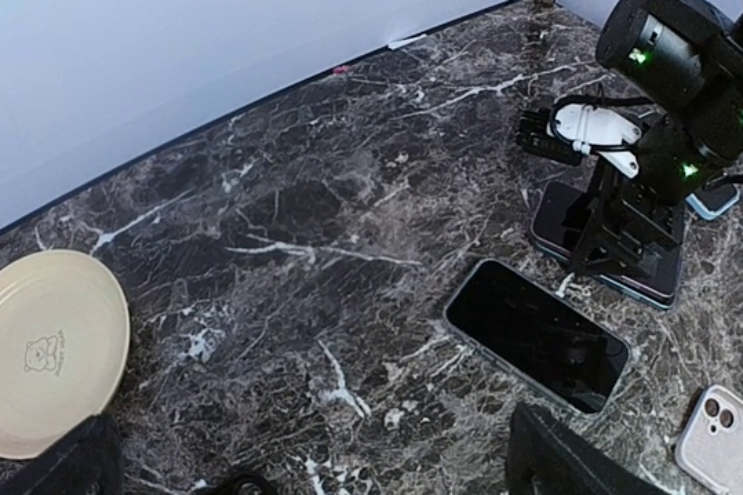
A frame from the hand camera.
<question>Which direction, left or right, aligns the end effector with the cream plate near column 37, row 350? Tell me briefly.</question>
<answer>That's left.</answer>
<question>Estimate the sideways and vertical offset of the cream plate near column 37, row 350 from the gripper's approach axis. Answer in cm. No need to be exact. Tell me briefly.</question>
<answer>Move 24 cm left and 19 cm down.</answer>
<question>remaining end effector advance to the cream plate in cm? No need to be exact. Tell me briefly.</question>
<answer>The cream plate: 21 cm.</answer>
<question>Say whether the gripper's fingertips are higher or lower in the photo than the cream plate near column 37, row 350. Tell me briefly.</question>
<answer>The gripper's fingertips are lower in the photo.</answer>
